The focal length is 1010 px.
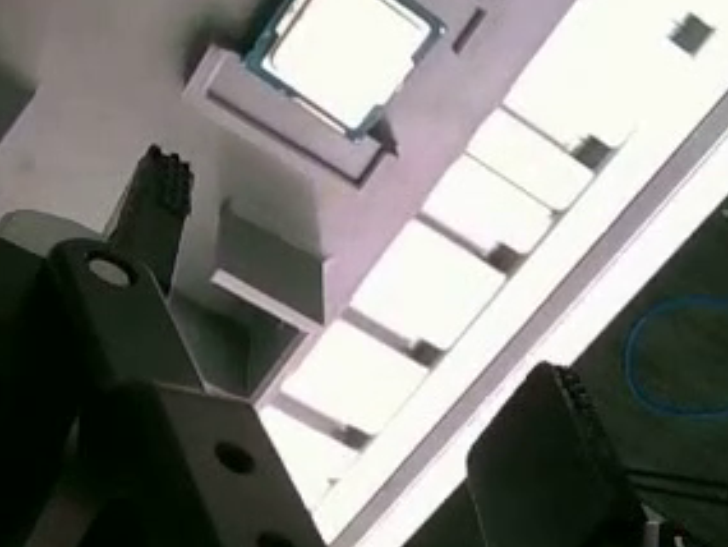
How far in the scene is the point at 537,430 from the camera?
149mm

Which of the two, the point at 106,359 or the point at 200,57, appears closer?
the point at 106,359

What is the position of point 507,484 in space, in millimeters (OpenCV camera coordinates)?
(21, 31, 147)

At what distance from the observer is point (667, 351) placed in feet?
4.46

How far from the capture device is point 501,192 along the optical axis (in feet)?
1.00

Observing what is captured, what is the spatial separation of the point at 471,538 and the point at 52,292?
1449mm

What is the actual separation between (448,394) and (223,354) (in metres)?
0.08

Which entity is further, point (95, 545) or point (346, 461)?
point (346, 461)

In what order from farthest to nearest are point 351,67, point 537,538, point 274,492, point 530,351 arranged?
point 530,351 → point 351,67 → point 537,538 → point 274,492

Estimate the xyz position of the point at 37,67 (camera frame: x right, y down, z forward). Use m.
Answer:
(-0.088, -0.055, 0.271)

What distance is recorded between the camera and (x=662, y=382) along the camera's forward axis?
1383 millimetres

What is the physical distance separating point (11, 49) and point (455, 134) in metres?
0.12

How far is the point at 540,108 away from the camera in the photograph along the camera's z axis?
294 millimetres

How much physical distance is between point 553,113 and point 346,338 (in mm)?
92

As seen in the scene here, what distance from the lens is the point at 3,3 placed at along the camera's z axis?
0.26 m

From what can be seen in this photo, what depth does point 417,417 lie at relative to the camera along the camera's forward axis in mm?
339

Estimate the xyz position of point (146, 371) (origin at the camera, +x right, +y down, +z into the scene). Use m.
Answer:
(-0.021, 0.010, 0.096)

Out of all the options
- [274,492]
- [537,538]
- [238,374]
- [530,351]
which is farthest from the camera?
[530,351]

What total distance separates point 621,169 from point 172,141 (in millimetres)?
129

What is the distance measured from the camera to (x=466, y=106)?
11.16 inches

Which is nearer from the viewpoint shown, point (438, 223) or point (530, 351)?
point (438, 223)

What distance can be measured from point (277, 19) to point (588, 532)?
6.72 inches

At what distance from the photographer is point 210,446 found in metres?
0.09
